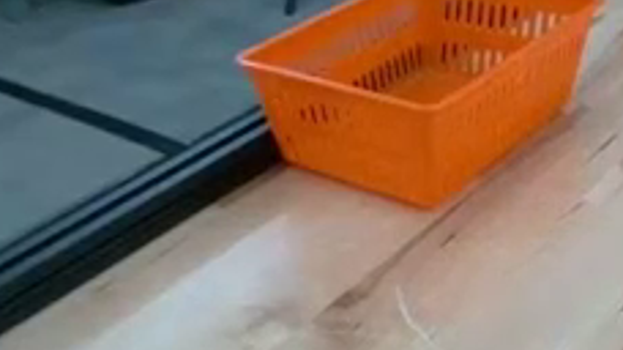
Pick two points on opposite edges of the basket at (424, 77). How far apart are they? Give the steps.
True size ≈ 16.8 cm
Edges: (281, 156), (600, 5)
Size in pixels = √((600 − 281)² + (156 − 5)²) = 353 px
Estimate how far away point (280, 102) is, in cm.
39.9
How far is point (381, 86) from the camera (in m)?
0.47
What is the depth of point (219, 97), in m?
2.49
